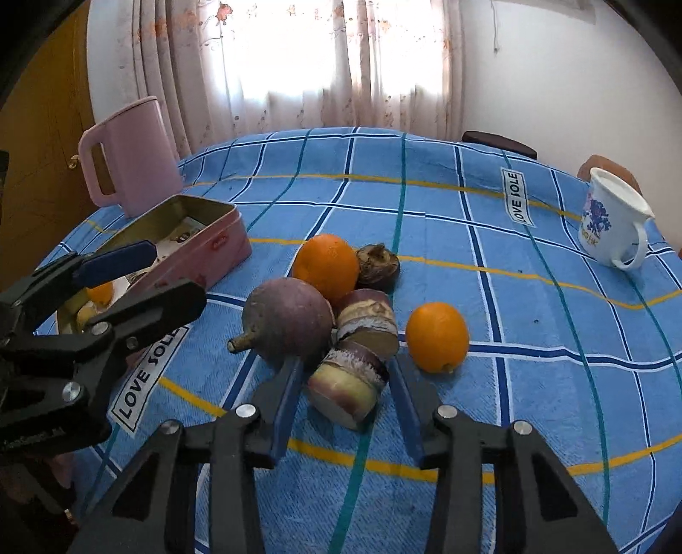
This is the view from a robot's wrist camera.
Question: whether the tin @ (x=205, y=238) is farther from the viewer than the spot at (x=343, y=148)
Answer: Nope

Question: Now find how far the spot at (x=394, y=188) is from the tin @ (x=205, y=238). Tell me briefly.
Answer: roughly 230 millimeters

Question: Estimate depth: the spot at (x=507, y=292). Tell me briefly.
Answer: Close to 173 millimeters.

